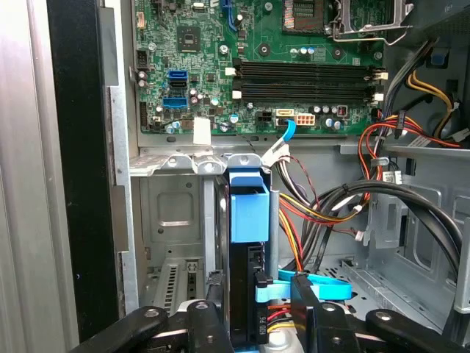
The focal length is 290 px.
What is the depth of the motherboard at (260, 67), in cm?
27.9
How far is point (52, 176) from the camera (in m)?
0.288
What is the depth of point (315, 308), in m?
0.110
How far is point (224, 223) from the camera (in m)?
0.161
